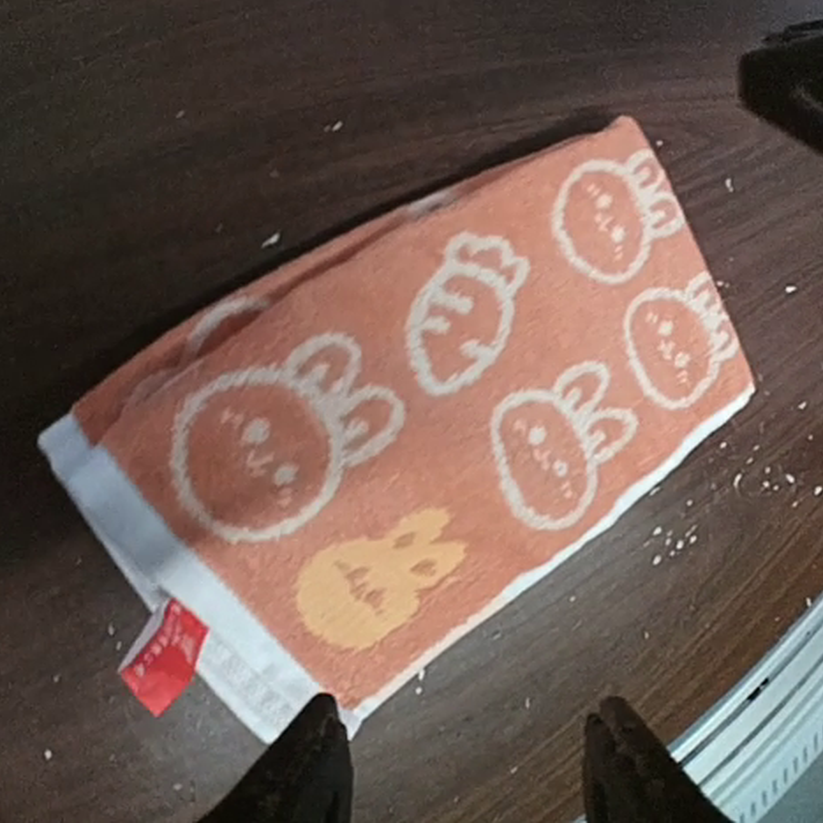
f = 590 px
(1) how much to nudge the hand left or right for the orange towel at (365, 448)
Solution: 3.2 centimetres left
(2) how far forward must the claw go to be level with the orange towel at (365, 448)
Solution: around 10.3 centimetres
